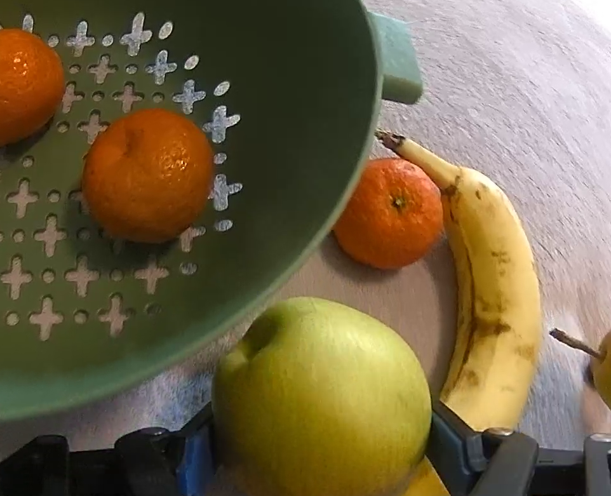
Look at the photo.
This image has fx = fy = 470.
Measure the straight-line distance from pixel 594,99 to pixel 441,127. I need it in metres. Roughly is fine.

About 0.20m, straight-line.

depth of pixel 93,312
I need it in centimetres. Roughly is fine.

Depth: 16cm.

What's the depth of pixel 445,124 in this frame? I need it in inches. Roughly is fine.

About 10in.

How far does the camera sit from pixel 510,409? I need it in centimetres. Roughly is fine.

I'd estimate 17cm.

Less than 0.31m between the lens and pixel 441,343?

Yes.

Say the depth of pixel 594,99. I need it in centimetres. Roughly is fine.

33cm or so.

